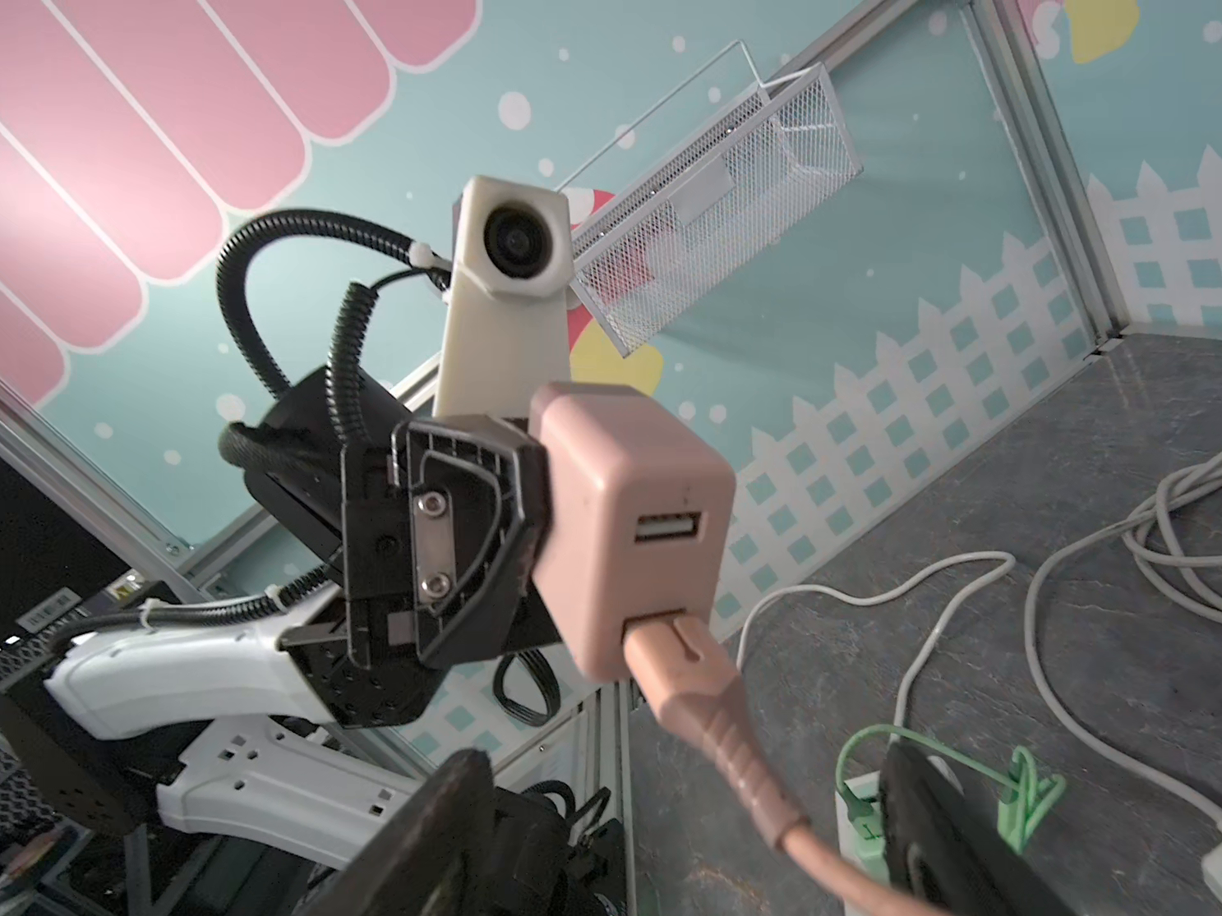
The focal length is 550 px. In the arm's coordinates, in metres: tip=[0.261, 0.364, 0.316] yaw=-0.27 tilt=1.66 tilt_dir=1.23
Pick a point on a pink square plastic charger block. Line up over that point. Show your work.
Pink square plastic charger block: at (630, 503)
Going straight down, the gripper lands: below the picture
Error right in the picture ≈ 0.019 m
Error up in the picture ≈ 0.008 m
Picture right, in the arm's axes = (cos(yaw), sin(yaw)) = (cos(-0.27), sin(-0.27)) = (0.964, -0.267)
Picture up, in the arm's axes = (-sin(yaw), cos(yaw)) = (0.267, 0.964)
Move = error right × picture right + error up × picture up = 0.019 × (0.964, -0.267) + 0.008 × (0.267, 0.964) = (0.020, 0.003) m
Goal = tip + move = (0.261, 0.364) + (0.020, 0.003) = (0.281, 0.367) m
Length of the move = √(0.020² + 0.003²) = 0.02022 m
Lined up already (within 0.02 m)? 0.02022 ≥ 0.02, so no
